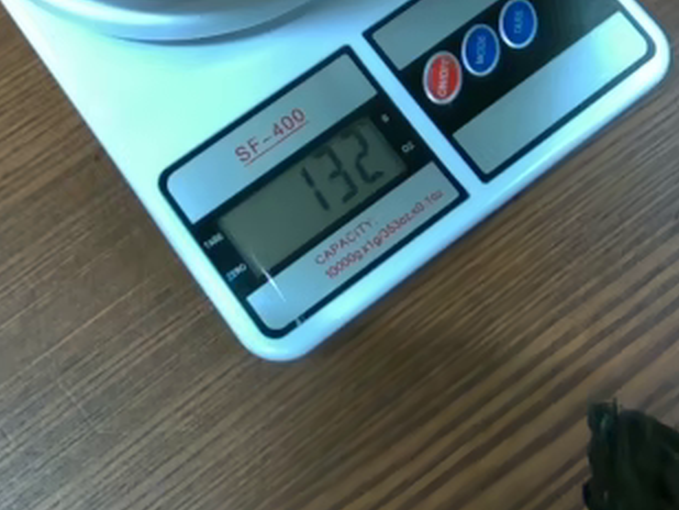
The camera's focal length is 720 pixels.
- Could you tell me the width of the display in centimeters? Number only.
= 2
- What's the real length of the display, longest dimension in centimeters? Number only.
= 5
- Could you estimate how far the display is from the camera in centimeters? Number only.
= 20
